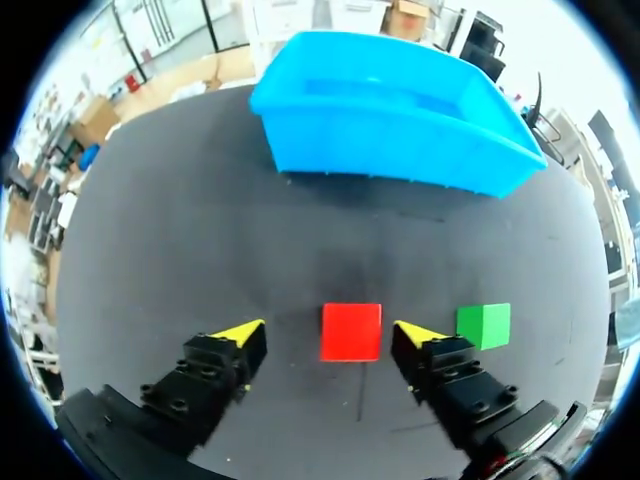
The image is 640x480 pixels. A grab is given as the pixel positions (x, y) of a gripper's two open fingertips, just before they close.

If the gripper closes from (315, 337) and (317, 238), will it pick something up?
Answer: No

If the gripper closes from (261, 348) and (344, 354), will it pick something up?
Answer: No

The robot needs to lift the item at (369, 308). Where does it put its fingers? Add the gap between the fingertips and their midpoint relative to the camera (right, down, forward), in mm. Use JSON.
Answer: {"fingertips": [[304, 327], [388, 327]], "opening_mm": 50, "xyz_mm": [11, 50, 118]}

